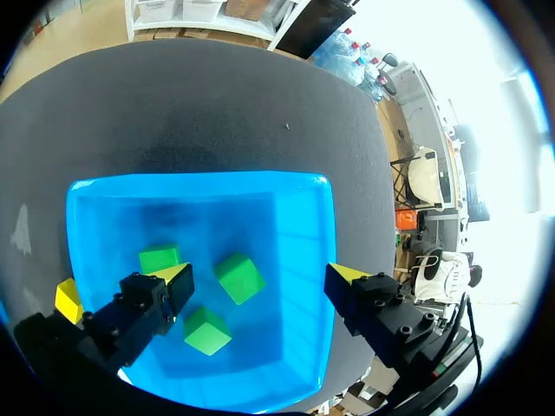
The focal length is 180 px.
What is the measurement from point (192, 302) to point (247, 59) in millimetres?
285

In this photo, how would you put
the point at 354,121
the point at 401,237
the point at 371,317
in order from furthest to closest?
the point at 401,237, the point at 354,121, the point at 371,317

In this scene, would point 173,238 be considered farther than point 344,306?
Yes

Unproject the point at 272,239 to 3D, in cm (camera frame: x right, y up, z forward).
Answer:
(0.7, -3.6, 17.2)

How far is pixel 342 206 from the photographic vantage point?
0.219 metres

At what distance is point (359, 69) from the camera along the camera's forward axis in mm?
856

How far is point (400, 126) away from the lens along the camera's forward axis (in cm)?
182.2

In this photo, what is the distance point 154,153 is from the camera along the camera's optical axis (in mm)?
141

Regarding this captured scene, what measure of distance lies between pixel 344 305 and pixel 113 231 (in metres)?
0.178

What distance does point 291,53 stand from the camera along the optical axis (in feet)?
3.745

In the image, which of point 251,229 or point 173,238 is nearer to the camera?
point 173,238

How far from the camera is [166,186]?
0.080 m

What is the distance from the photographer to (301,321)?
0.139 m

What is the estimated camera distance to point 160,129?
0.473 feet

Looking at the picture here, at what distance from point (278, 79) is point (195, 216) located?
194 millimetres

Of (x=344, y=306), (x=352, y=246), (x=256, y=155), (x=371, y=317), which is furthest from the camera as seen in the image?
(x=352, y=246)

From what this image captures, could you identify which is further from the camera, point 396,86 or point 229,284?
point 396,86

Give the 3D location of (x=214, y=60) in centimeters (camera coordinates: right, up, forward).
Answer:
(-6.2, 17.3, 16.8)

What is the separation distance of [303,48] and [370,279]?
165.0 centimetres

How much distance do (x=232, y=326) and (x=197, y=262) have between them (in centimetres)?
7.7

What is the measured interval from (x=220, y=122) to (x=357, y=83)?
126.5 centimetres

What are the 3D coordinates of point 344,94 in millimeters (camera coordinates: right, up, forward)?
(131, 179, 246)

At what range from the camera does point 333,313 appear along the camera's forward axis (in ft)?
0.369
